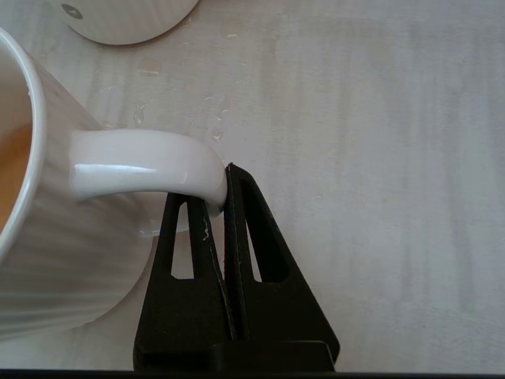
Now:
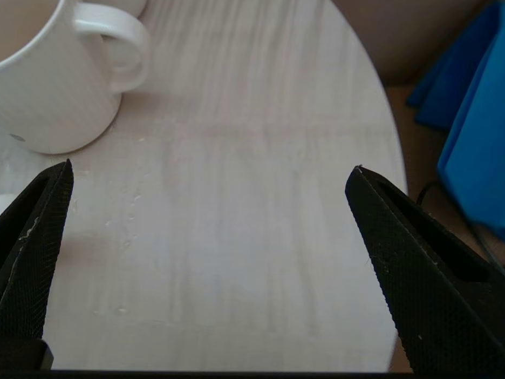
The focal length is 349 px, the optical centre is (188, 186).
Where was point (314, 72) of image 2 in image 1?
out of view
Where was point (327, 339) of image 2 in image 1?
[488, 319]
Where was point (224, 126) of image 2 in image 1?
[352, 21]
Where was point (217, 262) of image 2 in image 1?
[334, 203]
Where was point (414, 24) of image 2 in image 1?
out of view
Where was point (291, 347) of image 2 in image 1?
[434, 323]
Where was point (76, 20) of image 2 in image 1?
out of view
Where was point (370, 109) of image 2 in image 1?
out of view
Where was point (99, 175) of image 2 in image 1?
[174, 77]
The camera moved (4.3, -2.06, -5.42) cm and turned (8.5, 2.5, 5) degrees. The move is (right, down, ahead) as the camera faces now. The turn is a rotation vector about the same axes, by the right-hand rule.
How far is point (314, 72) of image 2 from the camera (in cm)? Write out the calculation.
In image 1: out of view, so can't triangulate
Depth ≈ 24.3 cm
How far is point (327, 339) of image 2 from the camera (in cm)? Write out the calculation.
In image 1: (488, 319)
Lens distortion: small
Corrected for the turn = (488, 319) rotated by (-8.5, -2.5, -5) degrees = (493, 348)
Shift in x = 493 - 327 = 166 px
Pixels from centre = 493 - 188 = 305 px
Depth = (focal length × move right - pixels from centre × move ahead) / shift = (349 × 4.3 - 305 × (-5.42)) / 166 = (1500.7 - (-1653.1)) / 166 = 3153.8 / 166 = 19.0 cm
